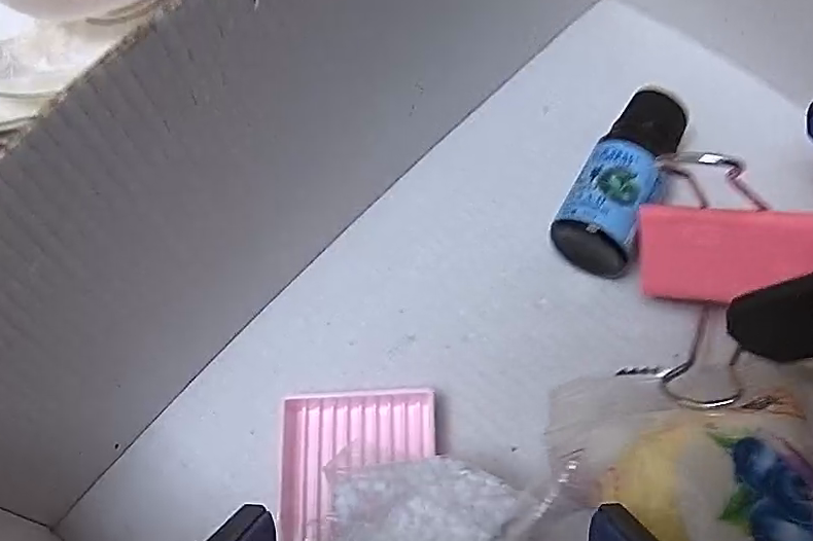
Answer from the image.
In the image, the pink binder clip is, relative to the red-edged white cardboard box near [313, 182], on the right.
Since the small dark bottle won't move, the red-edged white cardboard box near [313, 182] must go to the right in the image to meet it.
